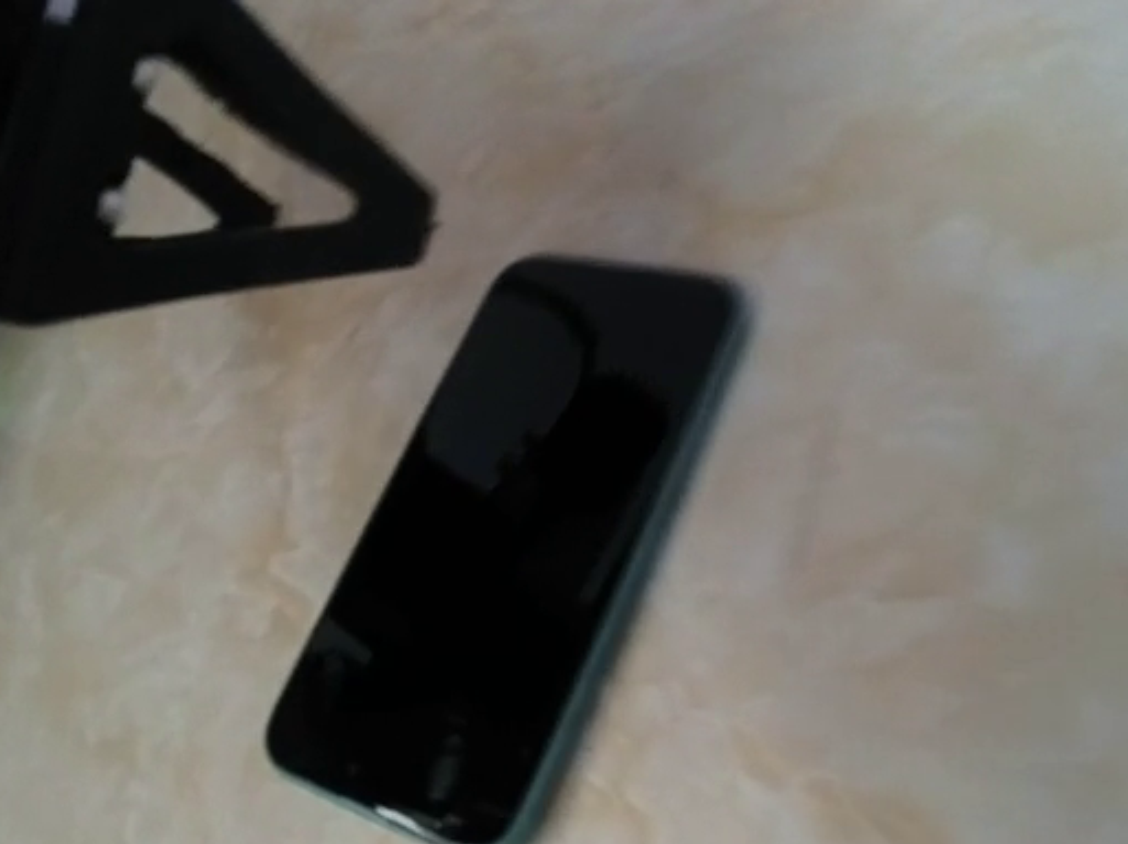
How long is it, the phone at <443, 682> in centimetres? Tell me briefly. I'd guess 14.5 cm.
